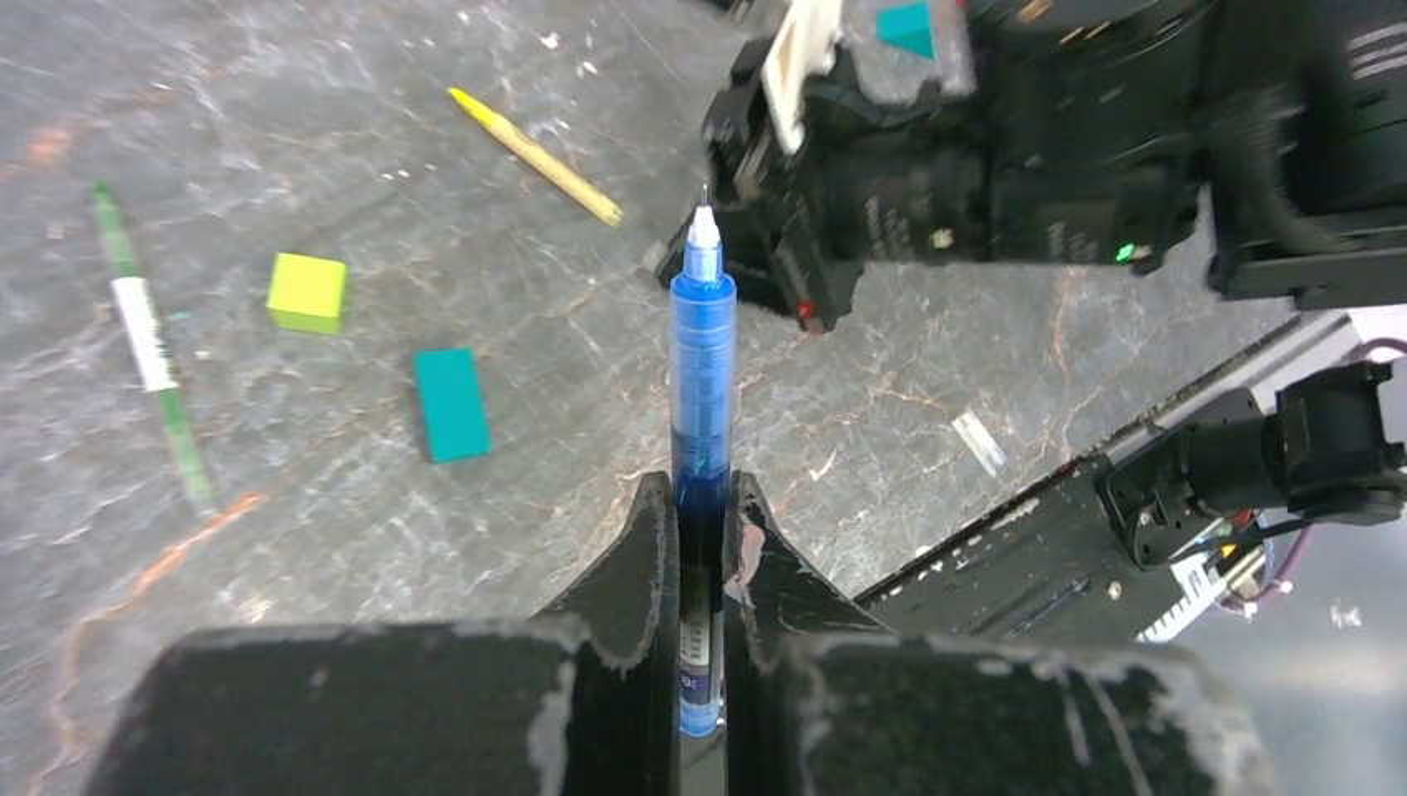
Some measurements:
If the teal block near (452, 403) tows the blue pen near (701, 355) behind it, which way is the pair heading in the image, right or left?
Left
If the yellow-green block near (306, 291) and the blue pen near (701, 355) were towed in a line straight toward the camera, would the yellow-green block near (306, 291) be in front?
No
If a divider is placed between the blue pen near (701, 355) and the yellow-green block near (306, 291), on which side of it in the image does the blue pen near (701, 355) end up, left or right?
Right
If a robot told to pick up whichever of the green pen near (151, 340) or the teal block near (452, 403) is on the right grabbed the wrong one, which did it grab?
The green pen
